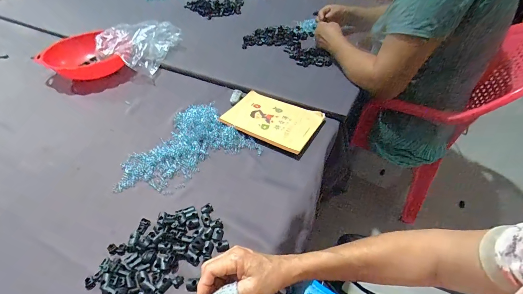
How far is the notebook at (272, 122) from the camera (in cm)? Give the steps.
Endpoints: (233, 105), (312, 135)
Actual size ≈ 19.5 cm
Size in pixels = √((312 − 233)² + (135 − 105)²) = 85 px
Focal length ≈ 260 px
Distance = focal length × actual size / size in pixels = 260 × 19.5 / 85 = 59.6 cm
